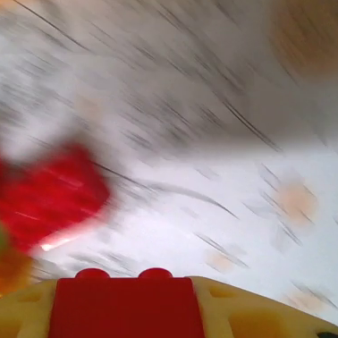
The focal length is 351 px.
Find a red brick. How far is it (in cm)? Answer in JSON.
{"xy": [126, 324], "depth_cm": 6.6}
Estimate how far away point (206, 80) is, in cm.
13.5
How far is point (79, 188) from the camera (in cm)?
14.3
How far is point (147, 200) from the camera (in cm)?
15.6
